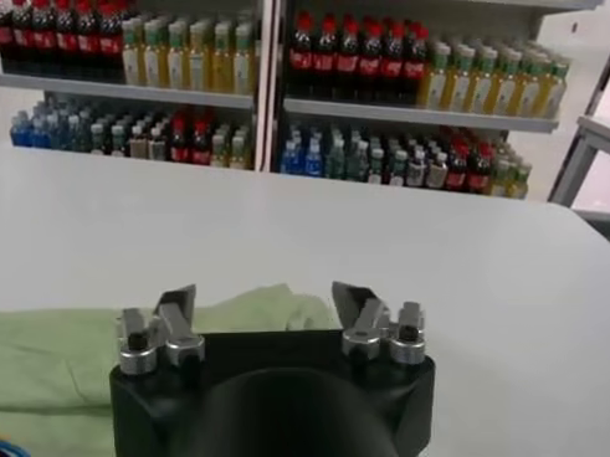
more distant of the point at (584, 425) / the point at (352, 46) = the point at (352, 46)
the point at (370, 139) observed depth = 1.5 m
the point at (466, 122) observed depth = 1.3 m
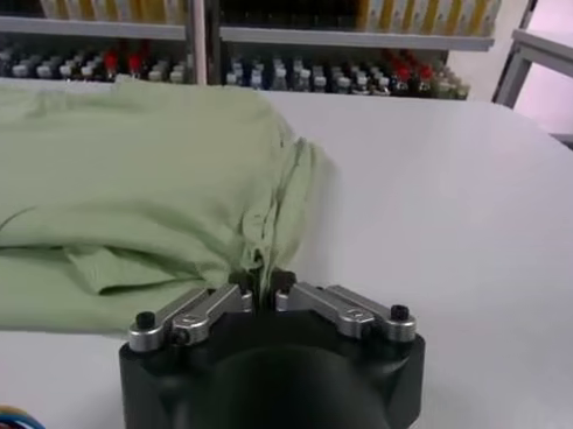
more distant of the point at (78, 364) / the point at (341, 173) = the point at (341, 173)
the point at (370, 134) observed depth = 0.4 m
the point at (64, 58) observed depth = 1.3 m
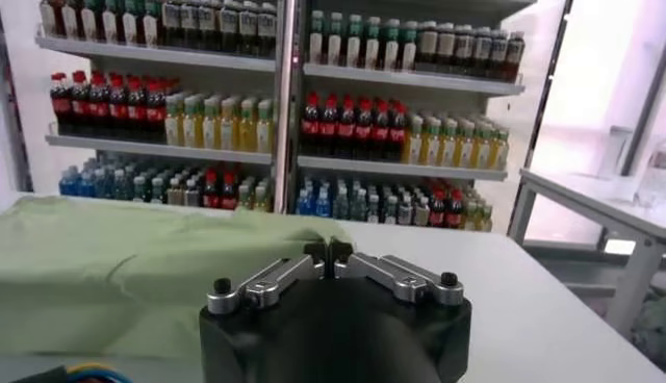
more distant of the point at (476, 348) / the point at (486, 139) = the point at (486, 139)
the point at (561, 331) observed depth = 0.4 m
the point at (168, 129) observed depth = 1.4 m
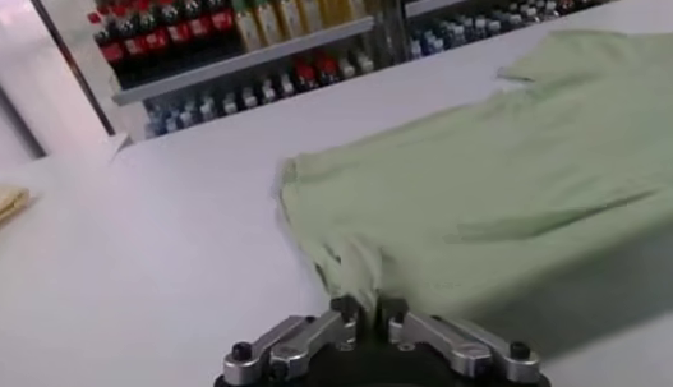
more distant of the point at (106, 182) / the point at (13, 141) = the point at (13, 141)
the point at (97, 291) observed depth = 0.4 m
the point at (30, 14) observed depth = 1.8 m
